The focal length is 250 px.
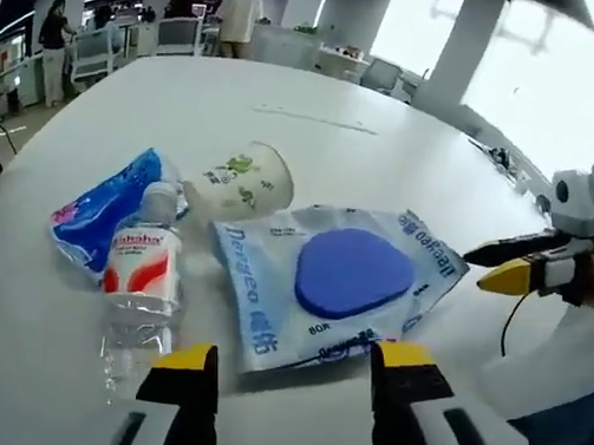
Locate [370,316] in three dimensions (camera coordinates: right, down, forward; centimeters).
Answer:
(5.2, 6.6, 16.2)

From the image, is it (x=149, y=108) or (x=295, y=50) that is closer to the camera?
(x=149, y=108)

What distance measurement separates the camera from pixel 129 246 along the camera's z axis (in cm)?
12.5

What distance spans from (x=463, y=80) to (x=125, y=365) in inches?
129.86

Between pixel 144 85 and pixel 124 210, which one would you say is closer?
pixel 124 210

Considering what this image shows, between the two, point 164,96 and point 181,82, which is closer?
point 164,96

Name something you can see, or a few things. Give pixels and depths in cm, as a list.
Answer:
- pouch [339, 281]: 17.4 cm
- bottle [139, 293]: 10.9 cm

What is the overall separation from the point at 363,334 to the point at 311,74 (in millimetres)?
1007

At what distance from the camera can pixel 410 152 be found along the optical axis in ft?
1.754

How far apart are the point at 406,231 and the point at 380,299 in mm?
101

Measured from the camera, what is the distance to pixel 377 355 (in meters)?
0.095

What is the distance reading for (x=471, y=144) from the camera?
3.589ft

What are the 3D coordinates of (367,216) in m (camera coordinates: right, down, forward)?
(0.070, -0.006, 0.241)

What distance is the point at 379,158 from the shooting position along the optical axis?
44.4cm

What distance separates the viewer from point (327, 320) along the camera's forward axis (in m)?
0.154

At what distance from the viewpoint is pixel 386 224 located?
24.3 cm

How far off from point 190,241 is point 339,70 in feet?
11.984

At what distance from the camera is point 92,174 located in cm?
22.7
